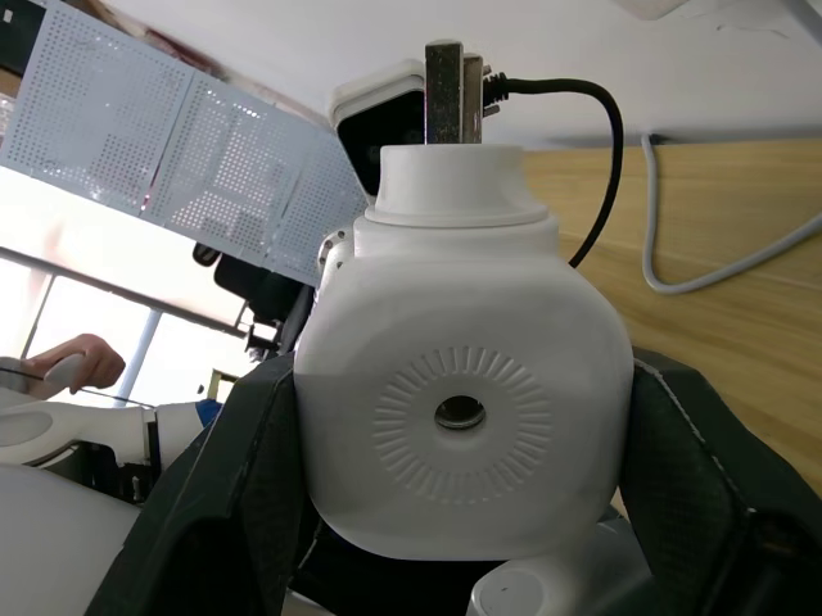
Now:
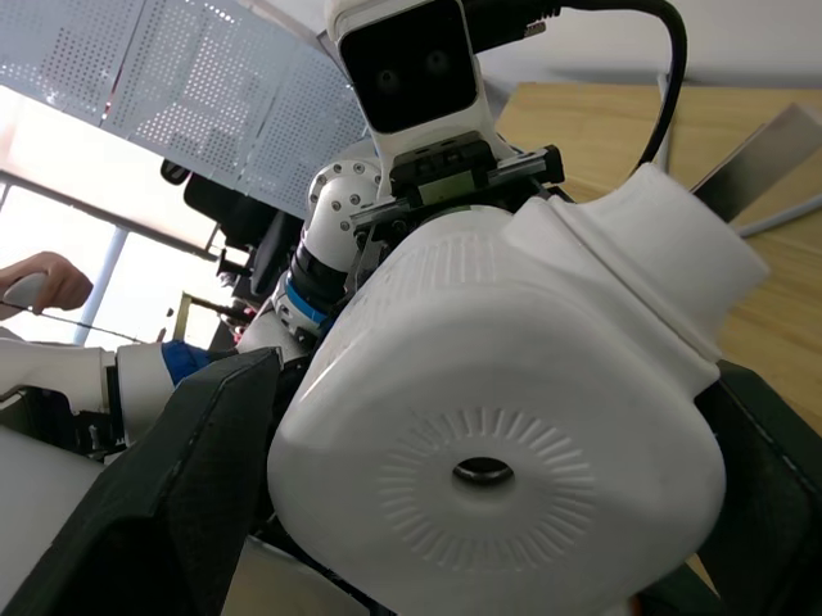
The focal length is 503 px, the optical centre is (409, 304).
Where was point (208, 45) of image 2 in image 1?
[237, 139]
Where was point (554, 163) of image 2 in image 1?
moved
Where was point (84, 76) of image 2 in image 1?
[126, 173]
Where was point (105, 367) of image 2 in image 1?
[147, 423]
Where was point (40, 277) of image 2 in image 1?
[78, 358]
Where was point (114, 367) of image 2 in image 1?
[154, 423]
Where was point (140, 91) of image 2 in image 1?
[175, 183]
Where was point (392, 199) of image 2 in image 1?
moved
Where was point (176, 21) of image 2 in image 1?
[208, 120]
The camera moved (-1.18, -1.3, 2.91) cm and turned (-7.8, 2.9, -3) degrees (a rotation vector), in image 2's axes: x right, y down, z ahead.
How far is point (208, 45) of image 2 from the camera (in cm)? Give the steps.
Same point in image 1: (237, 139)
Lens distortion: small
Without the rotation = (237, 139) rotated by (7.8, -2.9, 3) degrees = (208, 45)
Disparity in x = 208 − 208 = 0 px, too small to triangulate
Depth by eye ≈ 118.4 cm
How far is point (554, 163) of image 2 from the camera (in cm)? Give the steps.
Same point in image 1: it moved, so can't triangulate
Depth by eye ≈ 16.4 cm
